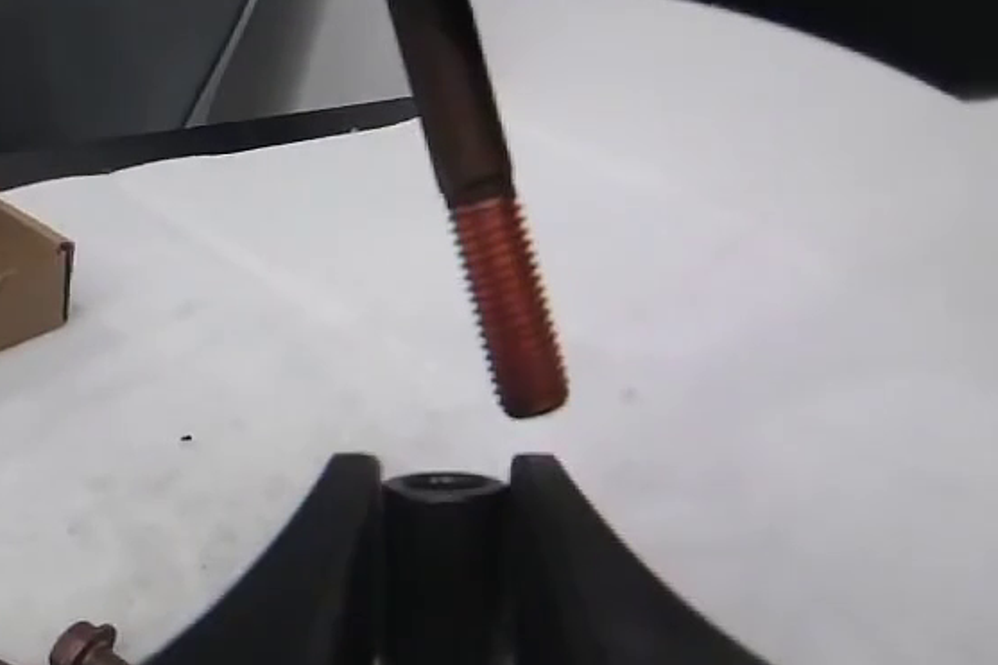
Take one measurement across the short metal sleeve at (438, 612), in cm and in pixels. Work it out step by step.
Physical span ≈ 1.4 cm
Edge pixels: (384, 612), (504, 612)
Span in pixels = 504 − 384 = 120 px
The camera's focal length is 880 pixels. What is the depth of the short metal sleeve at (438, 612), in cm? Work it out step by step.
Distance = focal length × physical span ÷ span in pixels = 880 × 1.4 ÷ 120 = 10.3 cm
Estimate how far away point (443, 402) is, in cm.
40.7
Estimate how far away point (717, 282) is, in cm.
58.6
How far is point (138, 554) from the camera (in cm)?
29.8
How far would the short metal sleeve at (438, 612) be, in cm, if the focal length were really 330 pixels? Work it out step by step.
Distance = focal length × physical span ÷ span in pixels = 330 × 1.4 ÷ 120 = 3.8 cm
